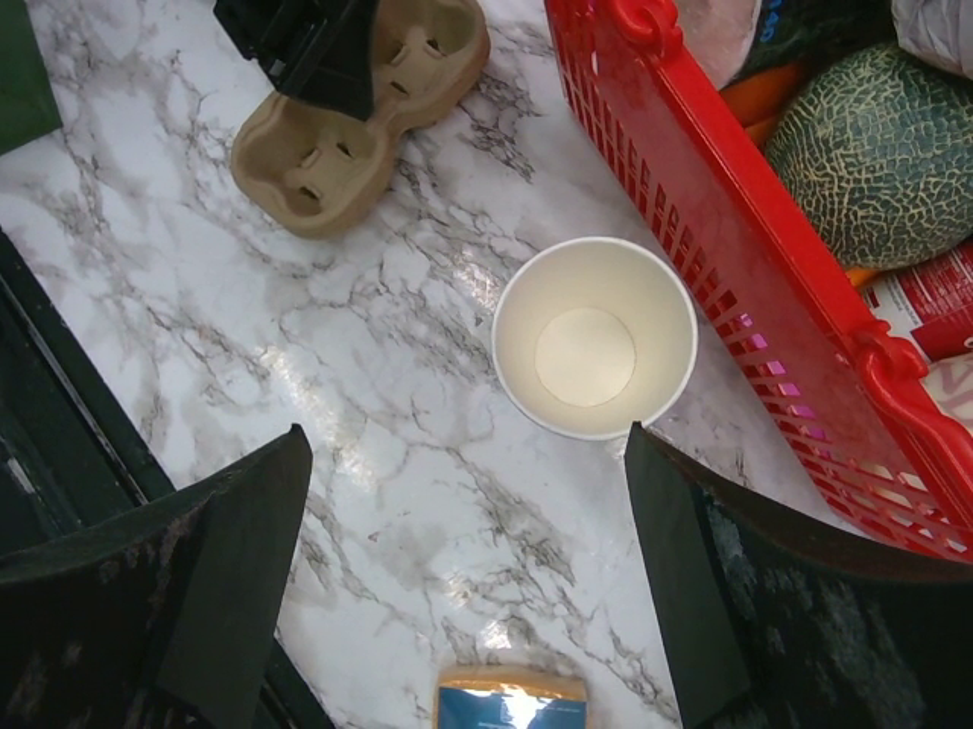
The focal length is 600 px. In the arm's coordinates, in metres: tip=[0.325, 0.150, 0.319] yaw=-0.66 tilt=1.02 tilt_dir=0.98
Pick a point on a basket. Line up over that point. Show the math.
Basket: at (887, 459)
Spot straight below the gripper: (526, 451)
Gap right in the image ≈ 0.169 m
Gap up in the image ≈ -0.007 m
Image right, in the arm's axes = (cos(yaw), sin(yaw)) = (cos(-0.66), sin(-0.66)) = (0.790, -0.613)
Image up, in the arm's axes = (-sin(yaw), cos(yaw)) = (0.613, 0.790)
Move = gap right · image right + gap up · image up = 0.169 · (0.790, -0.613) + (-0.007) · (0.613, 0.790) = (0.129, -0.109) m
New position = tip + move = (0.325, 0.150) + (0.129, -0.109) = (0.454, 0.041) m
Distance to move = √(0.129² + (-0.109)²) = 0.169 m
Lined up before moving (within 0.02 m)? 0.169 ≥ 0.02, so no
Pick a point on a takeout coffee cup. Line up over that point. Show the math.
Takeout coffee cup: at (596, 333)
Spot straight below the gripper: (526, 451)
Gap right in the image ≈ 0.048 m
Gap up in the image ≈ 0.069 m
Image right, in the arm's axes = (cos(yaw), sin(yaw)) = (cos(-0.66), sin(-0.66)) = (0.790, -0.613)
Image up, in the arm's axes = (-sin(yaw), cos(yaw)) = (0.613, 0.790)
Move = gap right · image right + gap up · image up = 0.048 · (0.790, -0.613) + 0.069 · (0.613, 0.790) = (0.080, 0.025) m
New position = tip + move = (0.325, 0.150) + (0.080, 0.025) = (0.405, 0.175) m
Distance to move = √(0.080² + 0.025²) = 0.084 m
Lined up before moving (within 0.02 m)? 0.084 ≥ 0.02, so no
